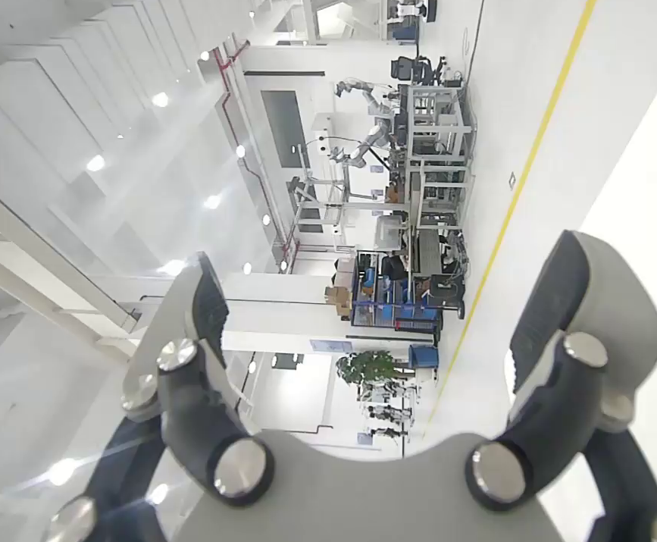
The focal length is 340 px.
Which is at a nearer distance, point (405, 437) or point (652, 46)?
point (652, 46)

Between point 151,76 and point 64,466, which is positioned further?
point 64,466

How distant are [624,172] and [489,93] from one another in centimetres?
326.9

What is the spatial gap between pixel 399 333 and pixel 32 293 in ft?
15.182

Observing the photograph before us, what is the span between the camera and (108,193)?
4.416m

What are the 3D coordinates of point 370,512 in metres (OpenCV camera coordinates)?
(0.008, 0.043, 0.066)

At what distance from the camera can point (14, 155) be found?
299.4 cm

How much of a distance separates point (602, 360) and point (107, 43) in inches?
178.21

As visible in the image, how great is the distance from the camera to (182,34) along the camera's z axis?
411.7cm

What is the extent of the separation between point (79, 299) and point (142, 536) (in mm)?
4890

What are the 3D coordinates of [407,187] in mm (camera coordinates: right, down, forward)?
(1019, -1074, 4098)

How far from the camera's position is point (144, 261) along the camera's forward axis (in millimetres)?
5391

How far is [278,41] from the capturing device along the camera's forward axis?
6.278 metres

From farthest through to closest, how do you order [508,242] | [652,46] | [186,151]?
[186,151], [508,242], [652,46]

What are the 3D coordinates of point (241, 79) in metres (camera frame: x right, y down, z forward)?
(-1.600, -3.625, 6.176)

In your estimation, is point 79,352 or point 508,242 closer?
point 508,242

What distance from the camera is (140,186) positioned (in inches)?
185.79

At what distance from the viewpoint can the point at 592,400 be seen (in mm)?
73

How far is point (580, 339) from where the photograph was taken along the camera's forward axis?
3.16 inches

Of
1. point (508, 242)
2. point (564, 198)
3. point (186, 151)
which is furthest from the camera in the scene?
point (186, 151)

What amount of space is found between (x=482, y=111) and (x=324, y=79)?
388.9cm

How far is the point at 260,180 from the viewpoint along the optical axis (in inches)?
287.45

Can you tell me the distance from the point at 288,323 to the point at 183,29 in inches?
168.68
